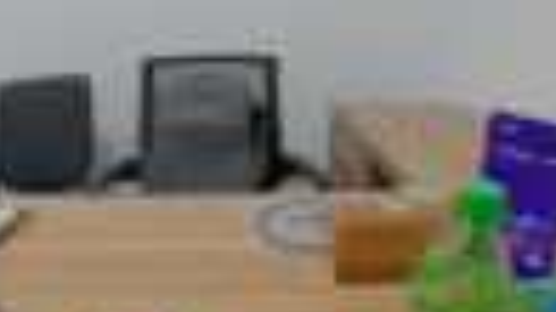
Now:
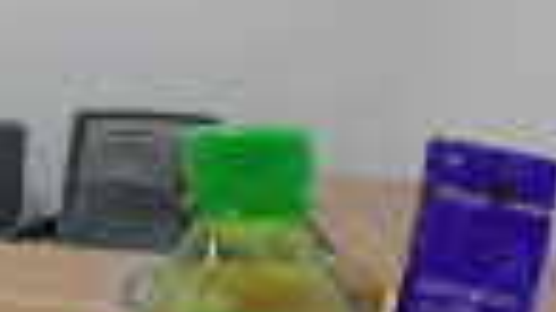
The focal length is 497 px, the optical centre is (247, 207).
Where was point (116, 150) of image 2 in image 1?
[187, 94]
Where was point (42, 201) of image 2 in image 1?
[113, 146]
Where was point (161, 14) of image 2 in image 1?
out of view
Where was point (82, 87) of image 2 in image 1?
[136, 35]
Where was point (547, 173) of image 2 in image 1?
out of view
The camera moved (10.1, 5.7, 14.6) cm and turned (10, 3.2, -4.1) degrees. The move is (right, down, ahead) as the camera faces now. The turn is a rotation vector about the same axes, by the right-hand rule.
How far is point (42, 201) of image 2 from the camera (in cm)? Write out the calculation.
Same point in image 1: (113, 146)
Lens distortion: too large to triangulate
Depth by eye ≈ 165.8 cm
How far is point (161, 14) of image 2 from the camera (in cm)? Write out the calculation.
Same point in image 1: out of view, so can't triangulate
Depth by eye ≈ 155.6 cm
